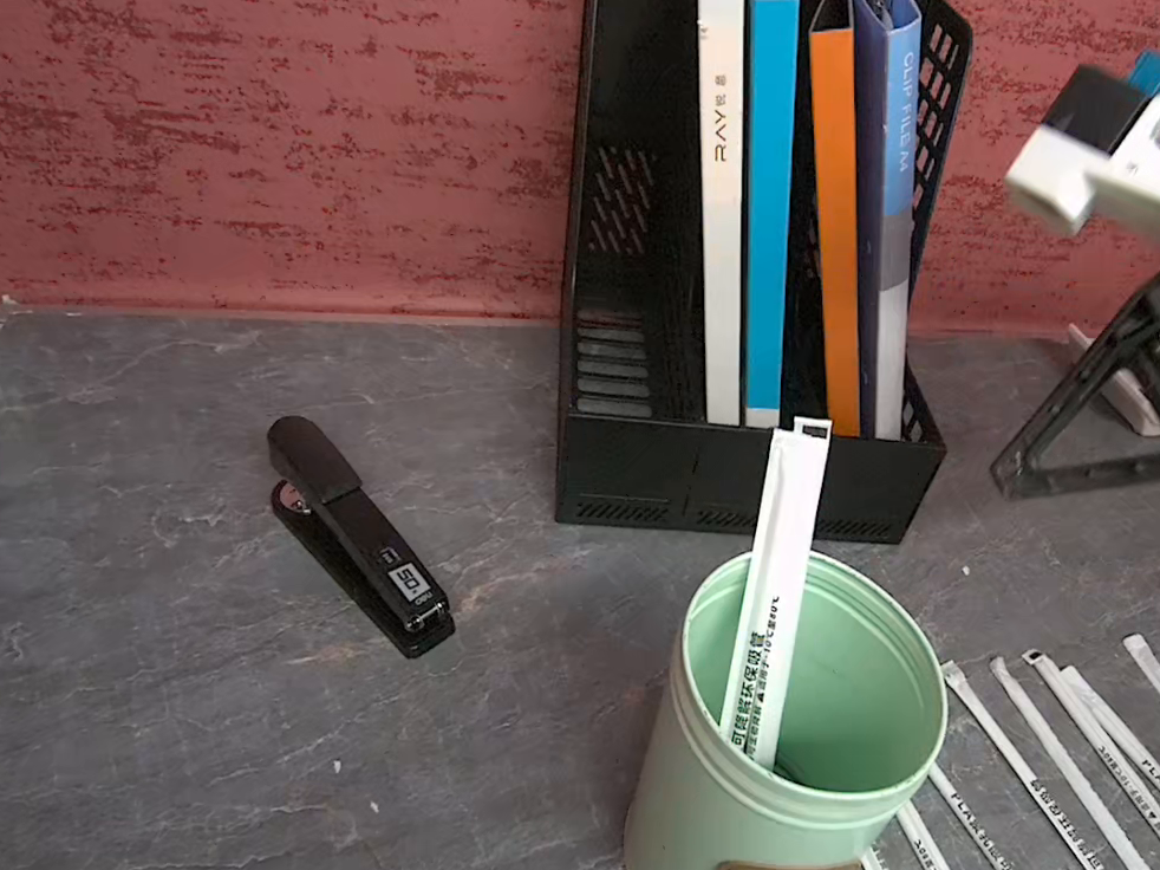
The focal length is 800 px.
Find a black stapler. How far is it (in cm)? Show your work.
Location: (326, 511)
Opposite edges: (268, 433), (434, 645)
Span in the image = √((434 − 268)² + (645 − 433)²) = 269 px
Actual span ≈ 14.9 cm
Depth = focal length × actual span / span in the image = 800 × 14.9 / 269 = 44.3 cm
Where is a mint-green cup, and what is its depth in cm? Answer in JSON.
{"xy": [743, 845], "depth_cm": 29.6}
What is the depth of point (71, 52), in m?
0.51
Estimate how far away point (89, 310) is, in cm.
59.9
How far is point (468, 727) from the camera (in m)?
0.43
